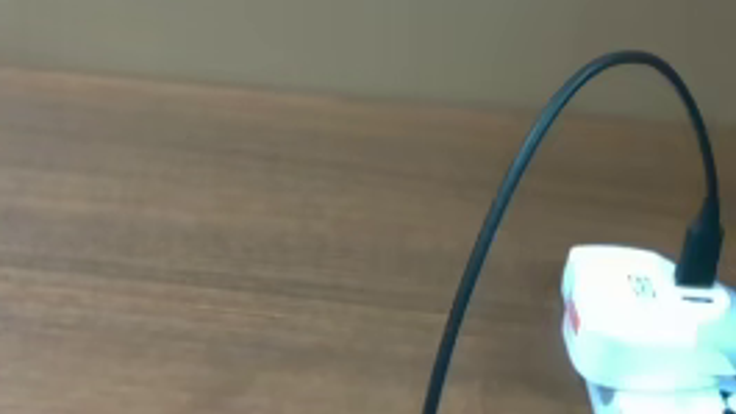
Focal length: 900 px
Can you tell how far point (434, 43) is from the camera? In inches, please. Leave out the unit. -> 24.4
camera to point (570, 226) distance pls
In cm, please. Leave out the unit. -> 51.2
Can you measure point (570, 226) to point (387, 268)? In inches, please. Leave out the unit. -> 4.7
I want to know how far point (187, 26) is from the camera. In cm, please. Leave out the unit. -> 61.1
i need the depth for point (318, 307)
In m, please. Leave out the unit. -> 0.424
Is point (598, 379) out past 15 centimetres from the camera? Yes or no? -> yes
